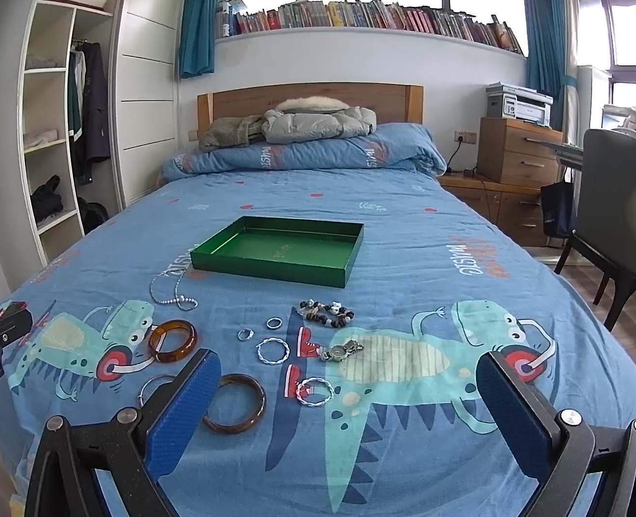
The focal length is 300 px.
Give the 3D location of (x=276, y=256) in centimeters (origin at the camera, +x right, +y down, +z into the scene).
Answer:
(-8.2, -0.5, 58.4)

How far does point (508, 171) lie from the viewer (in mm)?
1555

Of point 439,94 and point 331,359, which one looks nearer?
point 331,359

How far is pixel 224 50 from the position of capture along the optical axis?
5.662 ft

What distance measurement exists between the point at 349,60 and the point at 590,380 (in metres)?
2.105

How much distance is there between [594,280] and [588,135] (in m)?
1.155

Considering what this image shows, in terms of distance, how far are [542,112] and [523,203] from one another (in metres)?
0.680

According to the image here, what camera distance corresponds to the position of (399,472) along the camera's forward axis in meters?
0.211

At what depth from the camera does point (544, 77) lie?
1.420 metres

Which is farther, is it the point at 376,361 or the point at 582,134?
the point at 582,134

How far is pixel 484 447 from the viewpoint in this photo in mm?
214

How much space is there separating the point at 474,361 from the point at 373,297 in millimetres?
184

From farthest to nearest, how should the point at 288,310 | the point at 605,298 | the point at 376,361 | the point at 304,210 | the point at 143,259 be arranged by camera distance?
the point at 605,298 → the point at 304,210 → the point at 143,259 → the point at 288,310 → the point at 376,361

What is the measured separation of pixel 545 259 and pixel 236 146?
2030 mm

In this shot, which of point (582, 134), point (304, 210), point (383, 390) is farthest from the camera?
point (582, 134)

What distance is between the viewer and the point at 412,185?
4.019ft

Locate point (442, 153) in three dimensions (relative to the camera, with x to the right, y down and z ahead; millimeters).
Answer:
(875, -756, 1921)

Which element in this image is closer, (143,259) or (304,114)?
(143,259)

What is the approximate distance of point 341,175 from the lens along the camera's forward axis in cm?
135.4

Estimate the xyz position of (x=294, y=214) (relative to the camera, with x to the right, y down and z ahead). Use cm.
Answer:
(-6.6, -12.3, 83.7)

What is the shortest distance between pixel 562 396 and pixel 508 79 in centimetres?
231.1

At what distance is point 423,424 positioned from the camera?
0.253 m

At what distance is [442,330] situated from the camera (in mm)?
371
